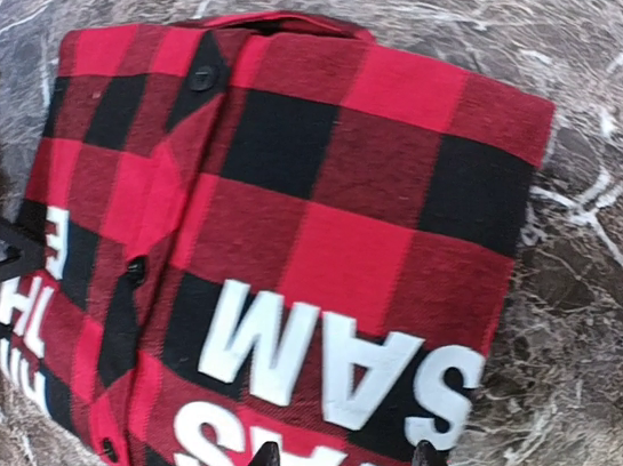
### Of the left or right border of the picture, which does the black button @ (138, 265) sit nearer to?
Left

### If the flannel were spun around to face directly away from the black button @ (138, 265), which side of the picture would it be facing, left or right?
Right

